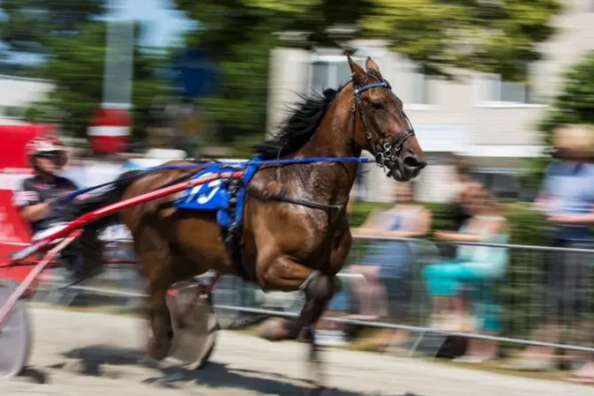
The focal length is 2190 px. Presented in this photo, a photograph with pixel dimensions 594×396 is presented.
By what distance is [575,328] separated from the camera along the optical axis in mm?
17546

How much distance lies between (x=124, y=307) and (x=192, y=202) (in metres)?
8.18

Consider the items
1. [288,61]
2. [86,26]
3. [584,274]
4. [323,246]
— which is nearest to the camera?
[323,246]

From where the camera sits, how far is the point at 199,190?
16.0 metres

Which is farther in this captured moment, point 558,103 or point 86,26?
point 86,26

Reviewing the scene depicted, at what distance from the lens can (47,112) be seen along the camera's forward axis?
7262 centimetres

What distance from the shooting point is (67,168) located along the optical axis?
26847 millimetres

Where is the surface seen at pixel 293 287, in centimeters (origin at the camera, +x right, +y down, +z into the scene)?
(-2, 59, 1436)

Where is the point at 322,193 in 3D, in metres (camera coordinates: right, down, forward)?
(0.17, -0.03, 14.66)

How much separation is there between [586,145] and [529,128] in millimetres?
13276

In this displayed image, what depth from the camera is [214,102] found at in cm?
3595

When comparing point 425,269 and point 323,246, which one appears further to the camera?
point 425,269

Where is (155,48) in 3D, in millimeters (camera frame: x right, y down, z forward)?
(-3007, -3176, 46655)

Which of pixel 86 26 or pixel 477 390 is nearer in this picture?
pixel 477 390

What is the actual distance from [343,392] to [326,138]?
220 cm

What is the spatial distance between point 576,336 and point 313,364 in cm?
380

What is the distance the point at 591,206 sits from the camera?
707 inches

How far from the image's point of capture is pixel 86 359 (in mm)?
18382

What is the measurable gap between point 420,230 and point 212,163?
151 inches

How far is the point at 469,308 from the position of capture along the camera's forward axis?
18.9 metres

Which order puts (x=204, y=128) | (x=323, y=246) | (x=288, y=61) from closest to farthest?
(x=323, y=246), (x=204, y=128), (x=288, y=61)

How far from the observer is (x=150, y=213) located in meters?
16.9

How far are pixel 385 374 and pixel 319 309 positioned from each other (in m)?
3.57
